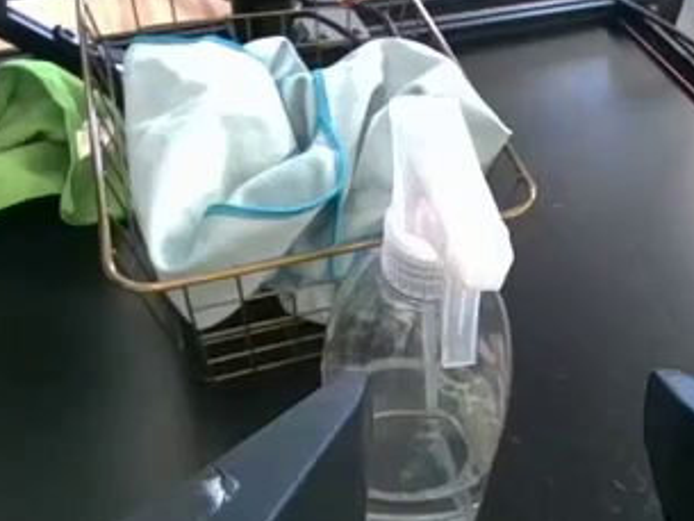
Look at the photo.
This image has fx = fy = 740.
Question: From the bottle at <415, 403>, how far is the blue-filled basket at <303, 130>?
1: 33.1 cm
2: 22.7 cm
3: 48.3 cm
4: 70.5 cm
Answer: 2

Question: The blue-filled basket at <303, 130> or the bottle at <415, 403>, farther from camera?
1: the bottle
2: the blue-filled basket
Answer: 2

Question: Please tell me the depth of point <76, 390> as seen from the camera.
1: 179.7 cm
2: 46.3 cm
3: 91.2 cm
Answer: 2

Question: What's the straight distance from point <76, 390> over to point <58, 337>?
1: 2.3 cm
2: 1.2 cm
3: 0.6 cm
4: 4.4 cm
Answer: 4

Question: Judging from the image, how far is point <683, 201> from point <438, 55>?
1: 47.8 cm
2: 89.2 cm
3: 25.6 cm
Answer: 3

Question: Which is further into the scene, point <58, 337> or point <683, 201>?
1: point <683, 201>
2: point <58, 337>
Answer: 1

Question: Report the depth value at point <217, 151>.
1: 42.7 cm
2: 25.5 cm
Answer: 1

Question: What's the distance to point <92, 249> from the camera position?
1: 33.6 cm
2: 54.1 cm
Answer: 2

